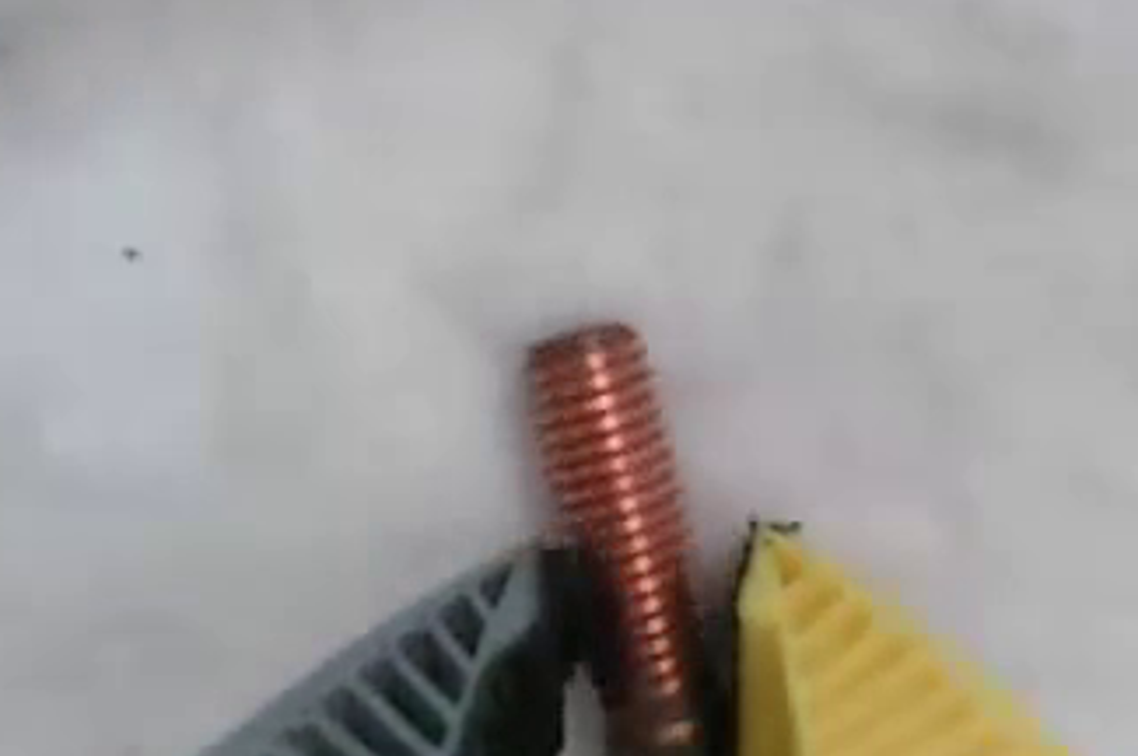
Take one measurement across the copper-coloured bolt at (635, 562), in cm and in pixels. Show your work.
Real span ≈ 3.1 cm
Opposite edges: (569, 333), (686, 740)
Apparent span = √((686 − 569)² + (740 − 333)²) = 423 px
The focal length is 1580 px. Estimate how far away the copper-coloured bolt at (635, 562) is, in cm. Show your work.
Depth = focal length × real span ÷ apparent span = 1580 × 3.1 ÷ 423 = 11.6 cm
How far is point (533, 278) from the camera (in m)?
0.120
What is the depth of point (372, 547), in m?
0.122
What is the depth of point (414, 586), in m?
0.122
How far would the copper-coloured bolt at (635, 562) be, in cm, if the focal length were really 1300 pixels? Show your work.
Depth = focal length × real span ÷ apparent span = 1300 × 3.1 ÷ 423 = 9.5 cm
